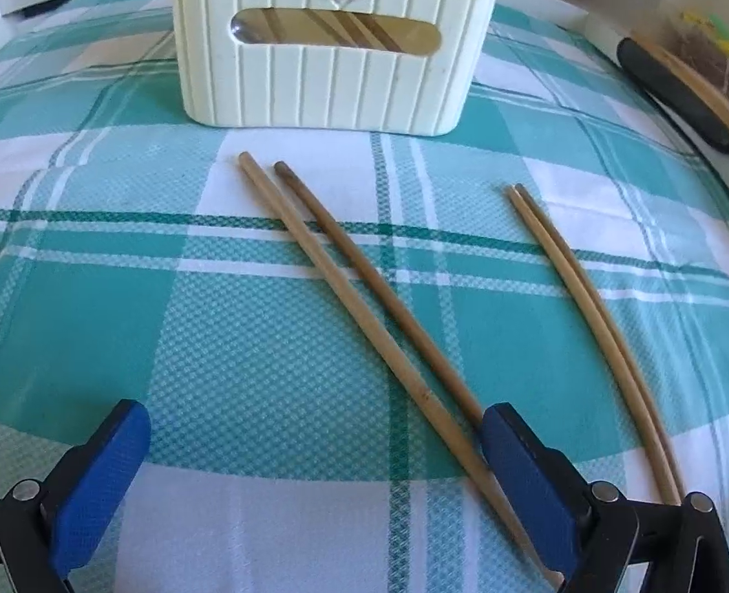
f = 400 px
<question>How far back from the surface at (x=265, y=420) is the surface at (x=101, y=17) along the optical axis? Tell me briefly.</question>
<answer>Around 192 mm deeper.</answer>
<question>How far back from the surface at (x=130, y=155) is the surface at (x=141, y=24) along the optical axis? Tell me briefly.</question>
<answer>Around 116 mm deeper.</answer>
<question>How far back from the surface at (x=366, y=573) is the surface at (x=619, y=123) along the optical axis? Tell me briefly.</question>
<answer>Around 213 mm deeper.</answer>
